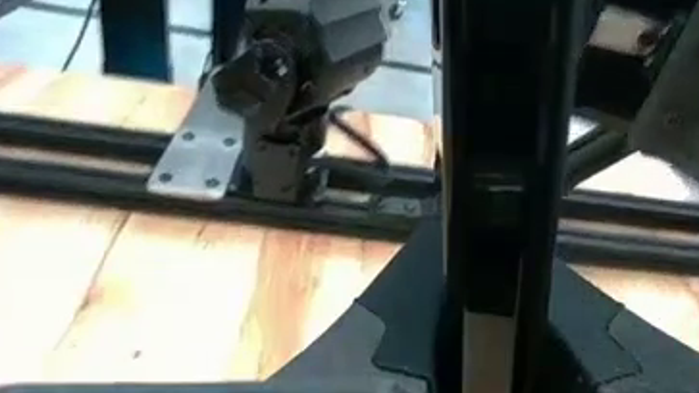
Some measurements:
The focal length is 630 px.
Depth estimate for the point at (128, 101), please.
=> ~539 millimetres
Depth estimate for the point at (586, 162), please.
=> ~386 millimetres
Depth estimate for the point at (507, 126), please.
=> ~59 millimetres
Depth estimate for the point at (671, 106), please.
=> ~162 millimetres
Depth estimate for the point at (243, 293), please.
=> ~385 millimetres
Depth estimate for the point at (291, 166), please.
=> ~417 millimetres
